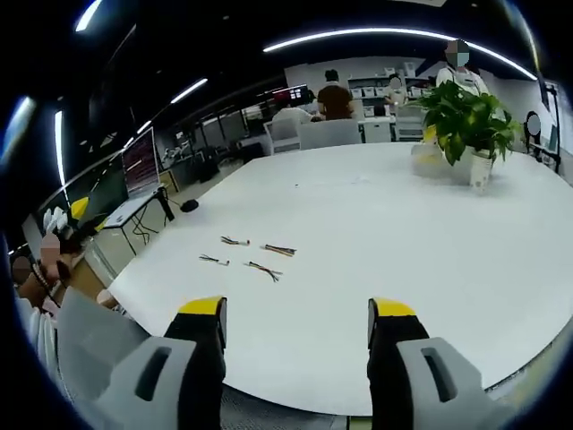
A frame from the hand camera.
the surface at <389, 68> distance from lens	3502 mm
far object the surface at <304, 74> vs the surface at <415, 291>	the surface at <304, 74>
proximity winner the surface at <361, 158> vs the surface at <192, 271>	the surface at <192, 271>
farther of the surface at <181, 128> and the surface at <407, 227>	the surface at <181, 128>
